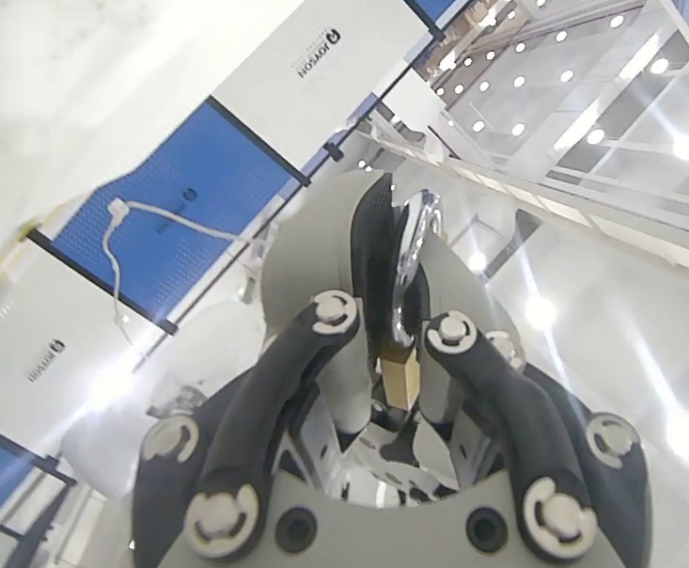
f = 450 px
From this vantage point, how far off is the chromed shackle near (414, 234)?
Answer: 4.6 inches
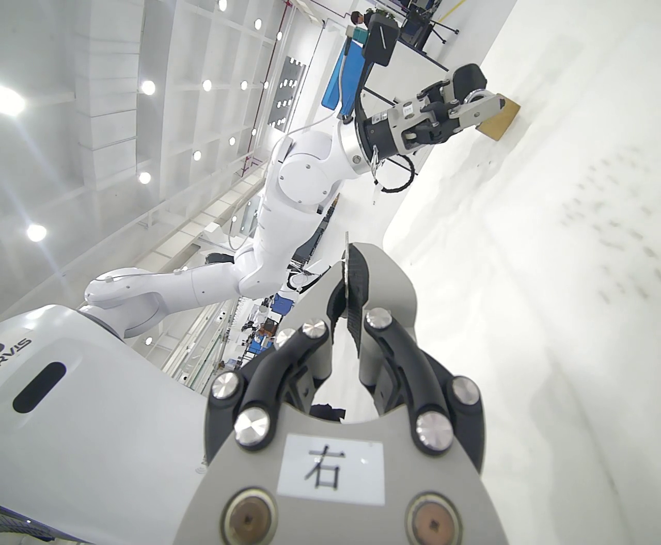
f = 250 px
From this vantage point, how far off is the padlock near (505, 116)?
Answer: 11.1 inches
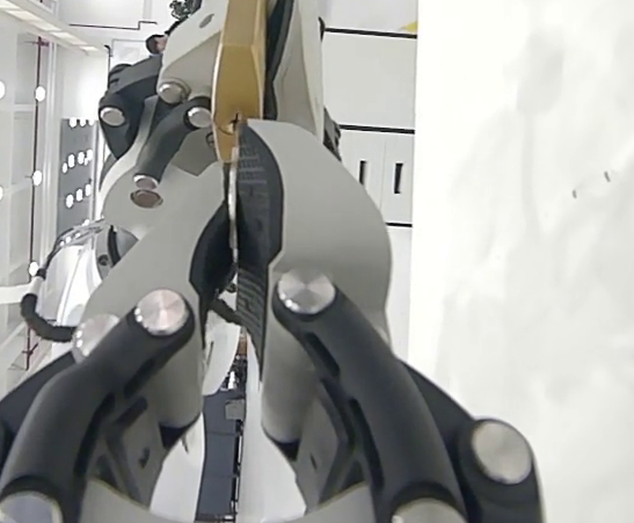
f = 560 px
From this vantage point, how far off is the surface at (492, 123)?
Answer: 13.8 inches
